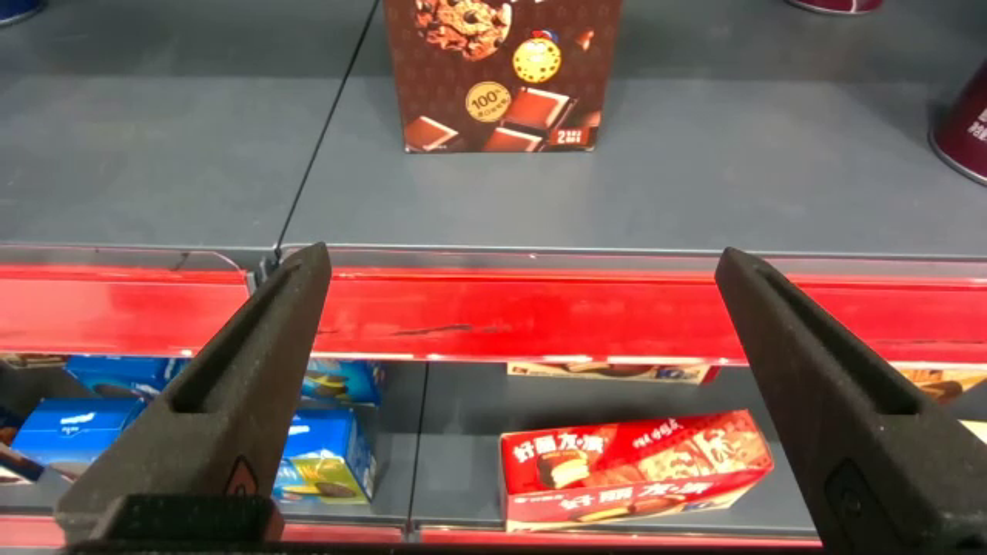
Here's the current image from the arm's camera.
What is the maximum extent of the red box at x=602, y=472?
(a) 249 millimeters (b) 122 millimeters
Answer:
a
